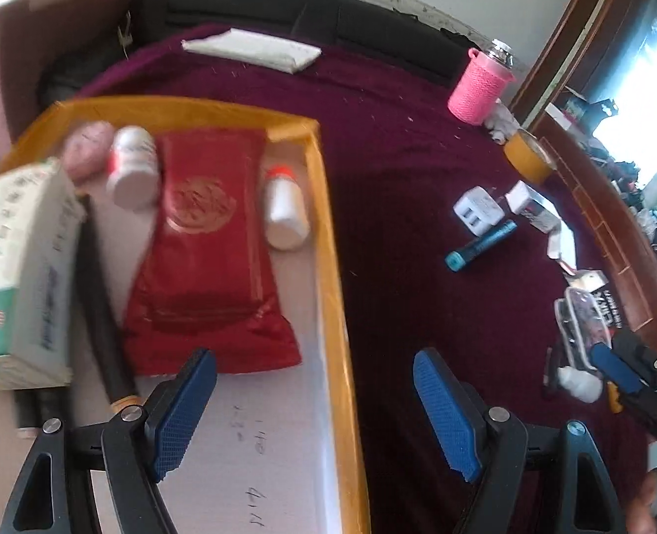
Seen from the camera, the spot at pixel 315,279 lies at a depth of 16.4 centimetres.
For the spot at pixel 416,89 versus the spot at pixel 141,409, the deeper object is the spot at pixel 416,89.
From the lens, the spot at pixel 80,252 is about 12.4 centimetres away.
From the camera's viewpoint, the closer of the spot at pixel 426,323 and the spot at pixel 92,262 is the spot at pixel 92,262.
The camera depth at the spot at pixel 255,500 is 10.1 centimetres.
A straight line from the spot at pixel 315,279 to the spot at pixel 141,409 would be 11.2 centimetres long.
